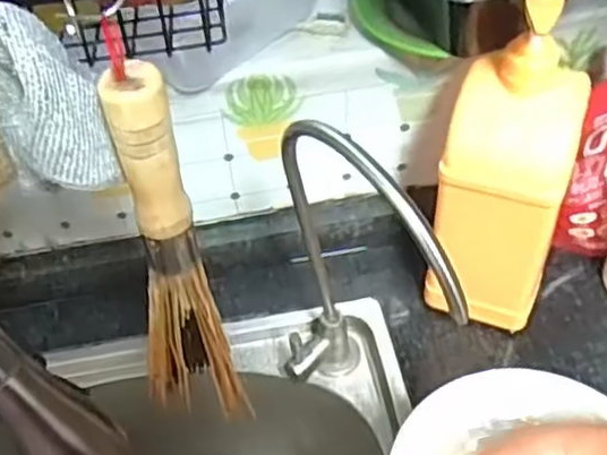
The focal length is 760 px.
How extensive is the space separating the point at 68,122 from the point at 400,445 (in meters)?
0.278

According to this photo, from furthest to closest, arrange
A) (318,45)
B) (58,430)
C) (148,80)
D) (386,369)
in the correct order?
(386,369)
(318,45)
(58,430)
(148,80)

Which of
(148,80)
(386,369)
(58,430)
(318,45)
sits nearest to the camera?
(148,80)

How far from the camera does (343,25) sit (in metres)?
0.583

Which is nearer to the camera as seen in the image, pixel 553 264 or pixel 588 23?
pixel 588 23

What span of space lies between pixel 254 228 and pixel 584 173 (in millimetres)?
285

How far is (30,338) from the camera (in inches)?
26.78

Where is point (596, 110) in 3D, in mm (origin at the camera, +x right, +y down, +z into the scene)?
(226, -91, 598)

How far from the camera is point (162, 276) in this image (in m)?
0.420

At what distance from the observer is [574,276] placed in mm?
690

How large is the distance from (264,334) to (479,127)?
10.32 inches

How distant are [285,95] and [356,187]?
128mm

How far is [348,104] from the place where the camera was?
611 millimetres

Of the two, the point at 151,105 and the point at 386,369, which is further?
the point at 386,369

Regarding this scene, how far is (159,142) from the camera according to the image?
35.0cm

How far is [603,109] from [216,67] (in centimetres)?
29.9

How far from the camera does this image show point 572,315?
658 mm

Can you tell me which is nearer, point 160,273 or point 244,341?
point 160,273

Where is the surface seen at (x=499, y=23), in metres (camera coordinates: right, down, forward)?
(0.134, -0.140, 0.526)

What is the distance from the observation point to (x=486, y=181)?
1.754 ft

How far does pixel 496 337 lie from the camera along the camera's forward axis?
65.5 cm

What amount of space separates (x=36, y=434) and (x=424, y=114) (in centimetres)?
40.0

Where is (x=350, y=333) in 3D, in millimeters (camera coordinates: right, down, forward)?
(41, 92, 661)
